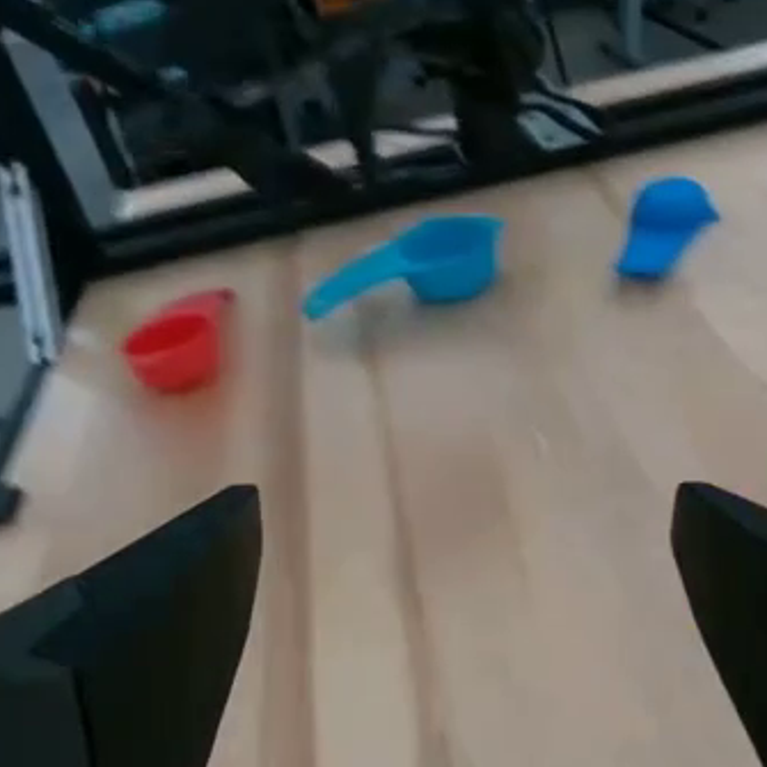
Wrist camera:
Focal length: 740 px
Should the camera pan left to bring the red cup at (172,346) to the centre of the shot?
Yes

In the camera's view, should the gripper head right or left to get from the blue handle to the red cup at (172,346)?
Left

